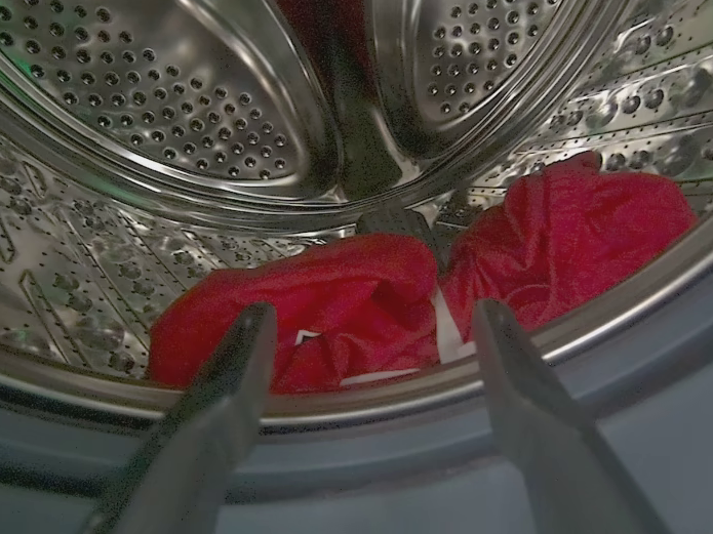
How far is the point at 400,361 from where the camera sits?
26.7 centimetres

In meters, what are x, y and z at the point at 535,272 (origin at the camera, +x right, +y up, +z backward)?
(0.106, -0.003, -0.296)

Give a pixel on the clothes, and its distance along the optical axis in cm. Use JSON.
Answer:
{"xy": [337, 284], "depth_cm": 27.8}

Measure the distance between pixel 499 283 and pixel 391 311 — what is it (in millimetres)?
75

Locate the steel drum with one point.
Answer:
[142, 85]

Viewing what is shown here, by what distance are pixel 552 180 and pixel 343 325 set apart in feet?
0.509

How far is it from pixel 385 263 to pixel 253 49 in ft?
0.820

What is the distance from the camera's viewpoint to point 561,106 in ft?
1.391

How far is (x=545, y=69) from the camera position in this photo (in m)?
0.438

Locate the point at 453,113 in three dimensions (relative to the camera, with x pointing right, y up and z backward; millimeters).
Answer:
(91, 144, -473)

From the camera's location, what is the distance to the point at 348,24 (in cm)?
42.1

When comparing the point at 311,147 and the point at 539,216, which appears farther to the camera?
the point at 311,147

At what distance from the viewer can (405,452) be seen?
0.623 feet

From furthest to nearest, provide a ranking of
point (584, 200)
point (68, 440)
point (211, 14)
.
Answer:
point (211, 14) > point (584, 200) > point (68, 440)

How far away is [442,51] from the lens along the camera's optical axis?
443 mm

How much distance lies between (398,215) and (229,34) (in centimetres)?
20.6

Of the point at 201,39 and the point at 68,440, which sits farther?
the point at 201,39

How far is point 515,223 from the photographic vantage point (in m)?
0.319

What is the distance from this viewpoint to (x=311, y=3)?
1.343ft
